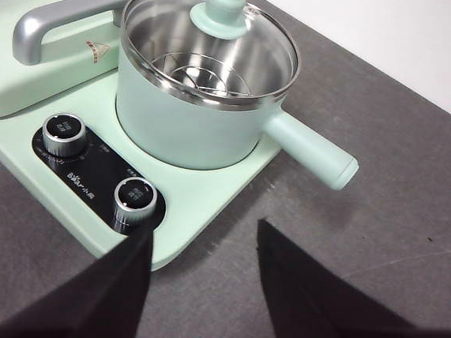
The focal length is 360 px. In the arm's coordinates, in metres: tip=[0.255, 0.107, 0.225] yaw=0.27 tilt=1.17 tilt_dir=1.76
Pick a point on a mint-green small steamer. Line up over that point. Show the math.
Mint-green small steamer: pixel (199, 121)
Spot straight below the gripper: below the image
Error right in the image: about 0.010 m
Error up in the image: about 0.144 m
Image right, in the arm's axes = (cos(yaw), sin(yaw)) = (cos(0.27), sin(0.27)) = (0.964, 0.267)
Image up, in the arm's axes = (-sin(yaw), cos(yaw)) = (-0.267, 0.964)
Move = error right * image right + error up * image up = 0.010 * (0.964, 0.267) + 0.144 * (-0.267, 0.964) = (-0.029, 0.141) m
Goal = tip + move = (0.255, 0.107) + (-0.029, 0.141) = (0.226, 0.248) m
Length of the move = sqrt((-0.029)^2 + 0.141^2) = 0.144 m
Already lined up (within 0.02 m)? 0.144 >= 0.02, so no
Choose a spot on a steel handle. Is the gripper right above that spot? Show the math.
Steel handle: pixel (64, 12)
Spot straight below the gripper: below the image
Error right in the image: about -0.115 m
Error up in the image: about 0.231 m
Image right, in the arm's axes = (cos(yaw), sin(yaw)) = (cos(0.27), sin(0.27)) = (0.964, 0.267)
Image up, in the arm's axes = (-sin(yaw), cos(yaw)) = (-0.267, 0.964)
Move = error right * image right + error up * image up = -0.115 * (0.964, 0.267) + 0.231 * (-0.267, 0.964) = (-0.173, 0.192) m
Goal = tip + move = (0.255, 0.107) + (-0.173, 0.192) = (0.082, 0.299) m
Length of the move = sqrt((-0.173)^2 + 0.192^2) = 0.258 m
Lined up (within 0.02 m)? 0.258 >= 0.02, so no
